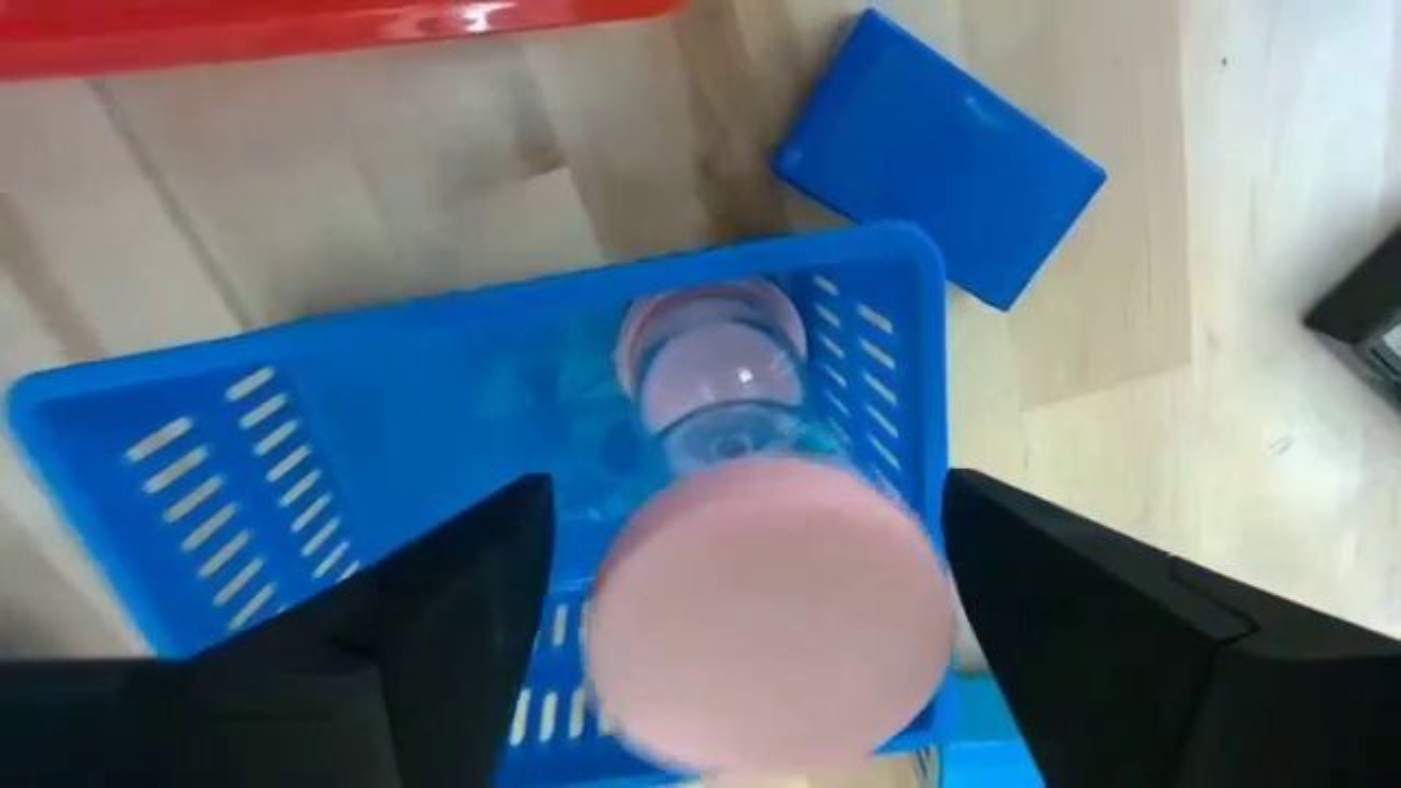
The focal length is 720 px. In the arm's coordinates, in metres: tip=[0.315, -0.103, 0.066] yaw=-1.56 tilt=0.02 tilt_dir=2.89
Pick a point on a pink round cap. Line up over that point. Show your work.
Pink round cap: at (767, 624)
Spot straight below the gripper: (765, 509)
Error right in the image ≈ -0.002 m
Error up in the image ≈ 0.000 m
Image right, in the arm's axes = (cos(yaw), sin(yaw)) = (cos(-1.56), sin(-1.56)) = (0.011, -1.000)
Image up, in the arm's axes = (-sin(yaw), cos(yaw)) = (1.000, 0.011)
Move = error right × image right + error up × image up = -0.002 × (0.011, -1.000) + 0.000 × (1.000, 0.011) = (0.000, 0.002) m
New position = tip + move = (0.315, -0.103) + (0.000, 0.002) = (0.315, -0.101) m
Distance to move = √(0.000² + 0.002²) = 0.002 m
Lined up before moving (within 0.02 m)? 0.002 < 0.02, so yes
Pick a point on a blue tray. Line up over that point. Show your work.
Blue tray: at (331, 395)
Spot straight below the gripper: (765, 509)
Error right in the image ≈ -0.100 m
Error up in the image ≈ -0.009 m, ignoring height (the point only appears above the landing spot because of the viewpoint)
Image right, in the arm's axes = (cos(yaw), sin(yaw)) = (cos(-1.56), sin(-1.56)) = (0.011, -1.000)
Image up, in the arm's axes = (-sin(yaw), cos(yaw)) = (1.000, 0.011)
Move = error right × image right + error up × image up = -0.100 × (0.011, -1.000) + (-0.009) × (1.000, 0.011) = (-0.010, 0.100) m
New position = tip + move = (0.315, -0.103) + (-0.010, 0.100) = (0.305, -0.003) m
Distance to move = √((-0.010)² + 0.100²) = 0.100 m
Lined up before moving (within 0.02 m)? 0.100 ≥ 0.02, so no
